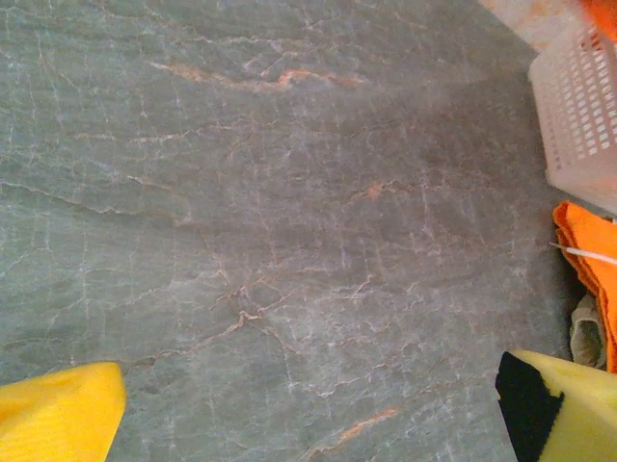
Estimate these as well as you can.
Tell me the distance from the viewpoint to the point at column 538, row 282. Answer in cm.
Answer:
roughly 41.3 cm
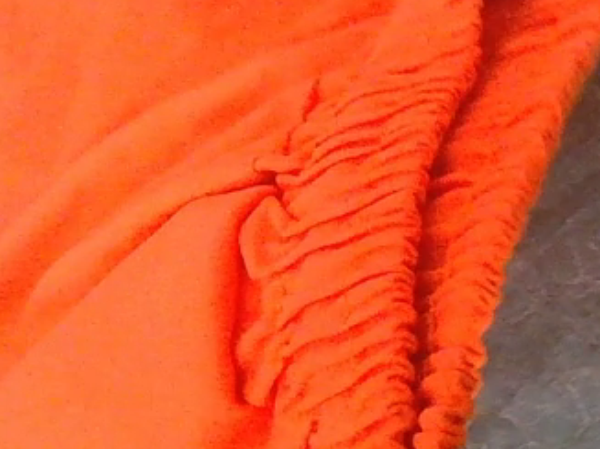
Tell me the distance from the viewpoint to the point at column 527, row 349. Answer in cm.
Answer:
roughly 22.1 cm
